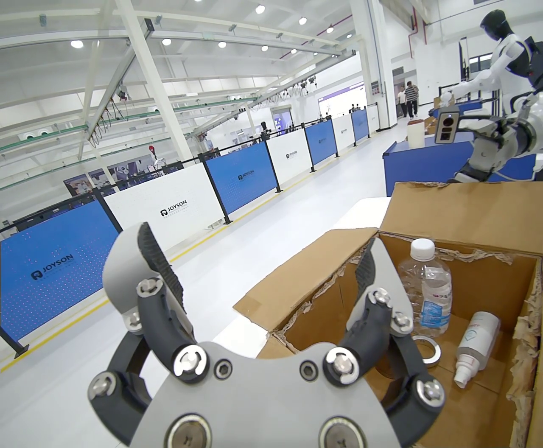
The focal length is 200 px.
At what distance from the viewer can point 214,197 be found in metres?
3.146

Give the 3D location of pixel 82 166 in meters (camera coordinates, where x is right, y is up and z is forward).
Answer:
(-6.544, 2.278, 6.986)

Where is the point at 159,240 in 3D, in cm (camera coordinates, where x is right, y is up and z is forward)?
(-142.4, -15.7, 275.4)

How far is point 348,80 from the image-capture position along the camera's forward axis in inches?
323.55

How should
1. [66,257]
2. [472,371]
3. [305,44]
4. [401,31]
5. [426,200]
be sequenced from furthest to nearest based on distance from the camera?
[401,31], [305,44], [66,257], [426,200], [472,371]

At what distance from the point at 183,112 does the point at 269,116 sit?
3.255m

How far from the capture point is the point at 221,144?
7800 mm

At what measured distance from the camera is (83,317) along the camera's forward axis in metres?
2.096

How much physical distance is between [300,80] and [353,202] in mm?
7225

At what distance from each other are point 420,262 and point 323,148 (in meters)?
5.072

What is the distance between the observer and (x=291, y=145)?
4.011 m

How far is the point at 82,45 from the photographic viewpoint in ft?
13.855

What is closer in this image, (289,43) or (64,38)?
(64,38)

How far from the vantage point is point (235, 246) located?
2.514 m

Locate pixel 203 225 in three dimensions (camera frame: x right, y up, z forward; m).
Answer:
(-0.927, 0.050, 3.118)

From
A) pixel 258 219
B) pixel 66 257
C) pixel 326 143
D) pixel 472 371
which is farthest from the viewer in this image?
pixel 326 143

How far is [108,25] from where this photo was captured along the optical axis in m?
2.824

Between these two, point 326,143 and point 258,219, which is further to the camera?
point 326,143

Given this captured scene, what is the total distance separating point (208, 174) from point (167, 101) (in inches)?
42.75

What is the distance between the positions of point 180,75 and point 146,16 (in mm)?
4415

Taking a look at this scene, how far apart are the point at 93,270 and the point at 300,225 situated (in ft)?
8.153

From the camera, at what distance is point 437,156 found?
3.178 feet
